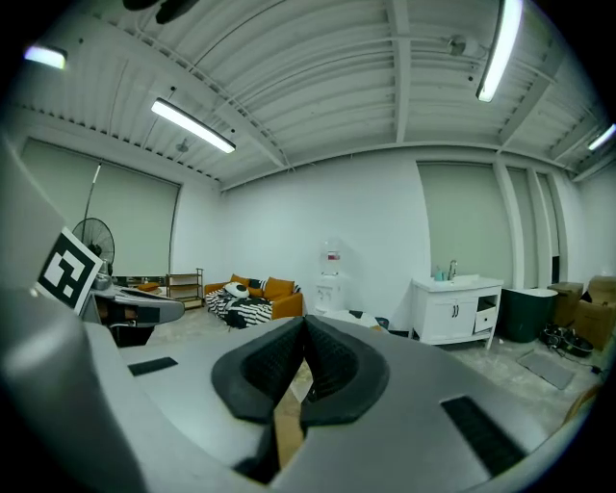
what is distance of the spot at 213,250 to the camera
Answer in a sentence.
Answer: Its depth is about 3.01 metres.
Given the spot at 181,265 and the spot at 419,149, return the one farther from the camera. Answer in a sentence.
Answer: That's the spot at 181,265.
Depth of the spot at 278,205 from the viewer? Tell me briefly.
Answer: 2.53 metres or so.
Work out whether the spot at 423,154 or the spot at 218,180 is the more distant one. Answer in a sentence.
Answer: It's the spot at 218,180.
In three-dimensional space, how far apart are the spot at 218,180 and the spot at 260,169? Answer in a sentence.
Answer: It comes to 1.33 metres.
